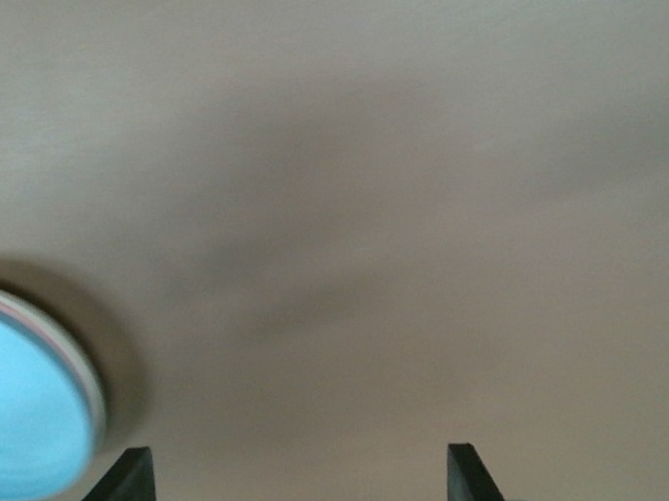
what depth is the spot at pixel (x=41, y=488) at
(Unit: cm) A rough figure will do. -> 39
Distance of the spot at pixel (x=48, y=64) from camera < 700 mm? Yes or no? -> Yes.
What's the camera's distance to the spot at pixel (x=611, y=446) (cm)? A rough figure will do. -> 37
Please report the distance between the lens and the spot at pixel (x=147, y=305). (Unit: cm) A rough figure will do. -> 36
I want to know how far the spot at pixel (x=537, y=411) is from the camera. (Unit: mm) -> 361
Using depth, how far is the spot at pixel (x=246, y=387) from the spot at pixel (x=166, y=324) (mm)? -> 77
